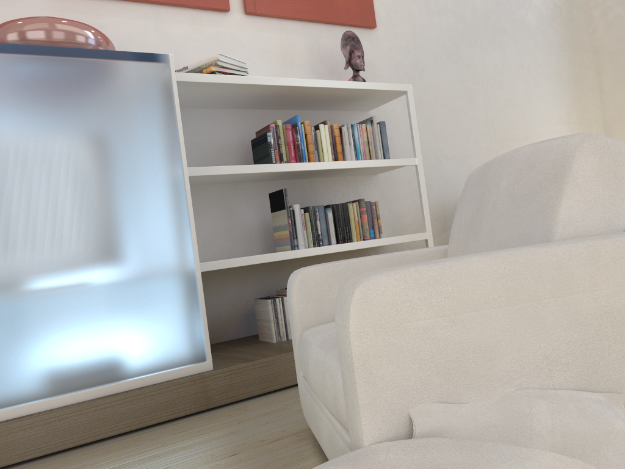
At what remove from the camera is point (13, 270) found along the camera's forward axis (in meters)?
2.00

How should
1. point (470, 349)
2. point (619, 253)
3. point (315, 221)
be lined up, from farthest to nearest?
point (315, 221), point (619, 253), point (470, 349)

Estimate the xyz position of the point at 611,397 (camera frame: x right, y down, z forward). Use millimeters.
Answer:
(645, 351, 1169)

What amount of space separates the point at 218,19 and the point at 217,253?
1.40m

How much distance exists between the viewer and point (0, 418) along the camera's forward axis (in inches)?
76.5

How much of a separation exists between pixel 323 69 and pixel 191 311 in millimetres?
2006

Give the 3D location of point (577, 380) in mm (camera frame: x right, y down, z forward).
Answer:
(571, 315, 1165)

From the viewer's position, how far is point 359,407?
108 cm

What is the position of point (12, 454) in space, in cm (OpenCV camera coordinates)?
(-107, 78, 193)

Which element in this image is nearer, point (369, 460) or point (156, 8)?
point (369, 460)

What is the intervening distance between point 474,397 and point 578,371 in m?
0.25

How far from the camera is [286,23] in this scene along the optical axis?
3.49 meters

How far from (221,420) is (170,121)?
1273 mm

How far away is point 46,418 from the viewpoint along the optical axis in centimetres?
199

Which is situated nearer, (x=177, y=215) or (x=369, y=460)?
(x=369, y=460)

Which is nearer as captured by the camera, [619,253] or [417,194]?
[619,253]

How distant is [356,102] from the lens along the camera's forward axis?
3.47 meters

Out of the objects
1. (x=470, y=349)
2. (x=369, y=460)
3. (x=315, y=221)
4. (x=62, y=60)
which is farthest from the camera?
(x=315, y=221)

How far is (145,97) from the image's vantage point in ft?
7.56

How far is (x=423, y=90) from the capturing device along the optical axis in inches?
160

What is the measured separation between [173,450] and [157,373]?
43 centimetres

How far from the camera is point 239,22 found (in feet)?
10.9

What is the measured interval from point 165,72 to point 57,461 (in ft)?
5.24
